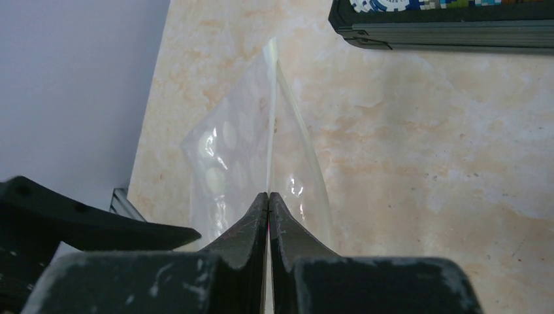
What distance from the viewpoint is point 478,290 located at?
0.684 feet

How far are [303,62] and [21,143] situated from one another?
52.5cm

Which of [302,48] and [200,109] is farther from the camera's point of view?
[200,109]

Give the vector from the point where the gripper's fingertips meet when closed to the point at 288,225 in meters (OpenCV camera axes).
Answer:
(0.008, 0.003, -0.050)

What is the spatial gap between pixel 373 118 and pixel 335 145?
46 mm

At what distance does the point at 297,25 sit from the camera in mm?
334

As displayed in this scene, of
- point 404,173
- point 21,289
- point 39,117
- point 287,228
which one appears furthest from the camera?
point 39,117

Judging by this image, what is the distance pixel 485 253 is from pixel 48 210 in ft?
0.992

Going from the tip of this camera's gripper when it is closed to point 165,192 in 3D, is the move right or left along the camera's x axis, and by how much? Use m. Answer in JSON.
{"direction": "left", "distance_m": 0.196}

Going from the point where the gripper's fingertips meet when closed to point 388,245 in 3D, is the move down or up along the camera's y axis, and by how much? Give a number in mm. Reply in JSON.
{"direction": "down", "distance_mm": 57}

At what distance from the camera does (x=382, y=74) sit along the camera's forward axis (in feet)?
0.871

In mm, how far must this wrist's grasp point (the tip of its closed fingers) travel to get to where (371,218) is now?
152

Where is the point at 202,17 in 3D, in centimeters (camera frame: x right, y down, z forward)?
(-12.4, -23.3, 46.5)

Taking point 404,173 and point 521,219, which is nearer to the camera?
point 521,219

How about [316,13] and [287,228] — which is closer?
[287,228]

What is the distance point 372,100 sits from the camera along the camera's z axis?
0.270 m

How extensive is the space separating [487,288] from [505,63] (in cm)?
16.6

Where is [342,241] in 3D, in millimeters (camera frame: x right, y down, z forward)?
(65, 82, 282)

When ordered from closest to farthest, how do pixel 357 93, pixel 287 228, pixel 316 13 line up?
pixel 287 228
pixel 357 93
pixel 316 13

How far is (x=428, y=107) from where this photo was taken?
23.8cm

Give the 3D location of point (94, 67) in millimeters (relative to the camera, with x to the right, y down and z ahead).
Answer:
(-352, -177, 539)

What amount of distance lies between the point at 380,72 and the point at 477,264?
17.9cm

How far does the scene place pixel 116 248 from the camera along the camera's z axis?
0.194 m

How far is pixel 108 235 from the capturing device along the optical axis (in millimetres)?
188

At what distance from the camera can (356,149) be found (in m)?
0.278

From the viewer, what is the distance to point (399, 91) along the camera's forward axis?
255mm

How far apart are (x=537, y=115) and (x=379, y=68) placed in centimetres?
12.4
